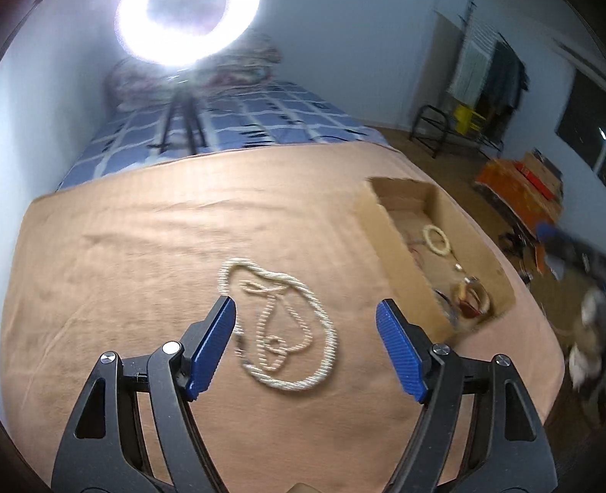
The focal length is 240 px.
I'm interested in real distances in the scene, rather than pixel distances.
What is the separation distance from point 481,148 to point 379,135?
284.6cm

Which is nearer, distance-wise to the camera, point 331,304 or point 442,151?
point 331,304

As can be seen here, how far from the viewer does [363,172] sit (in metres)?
0.481

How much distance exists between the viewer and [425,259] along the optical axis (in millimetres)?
326

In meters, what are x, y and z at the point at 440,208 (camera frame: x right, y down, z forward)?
(0.252, -0.068, 0.375)

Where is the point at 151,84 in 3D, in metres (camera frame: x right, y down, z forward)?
(-0.607, -0.641, 0.625)

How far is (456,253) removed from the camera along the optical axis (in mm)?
345

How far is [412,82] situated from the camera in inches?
62.26

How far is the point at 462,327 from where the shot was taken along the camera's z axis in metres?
0.251

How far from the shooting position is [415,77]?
5.060 ft

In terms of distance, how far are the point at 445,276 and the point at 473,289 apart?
0.051 metres

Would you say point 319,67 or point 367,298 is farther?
point 319,67

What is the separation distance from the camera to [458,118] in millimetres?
1573

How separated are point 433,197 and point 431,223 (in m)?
0.049

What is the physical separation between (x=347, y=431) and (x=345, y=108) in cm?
197.1

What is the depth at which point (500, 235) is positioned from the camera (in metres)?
1.041

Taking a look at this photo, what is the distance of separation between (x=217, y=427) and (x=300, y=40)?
1.762 meters

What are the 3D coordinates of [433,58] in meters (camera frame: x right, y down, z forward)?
(1.207, -1.720, 1.394)

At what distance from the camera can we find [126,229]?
27.5 cm

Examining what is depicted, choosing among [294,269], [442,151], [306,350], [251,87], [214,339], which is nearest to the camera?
[214,339]

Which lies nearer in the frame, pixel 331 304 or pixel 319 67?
pixel 331 304

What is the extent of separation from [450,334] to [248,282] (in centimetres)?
22.5

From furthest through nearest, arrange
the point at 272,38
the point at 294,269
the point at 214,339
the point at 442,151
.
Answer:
1. the point at 442,151
2. the point at 272,38
3. the point at 294,269
4. the point at 214,339
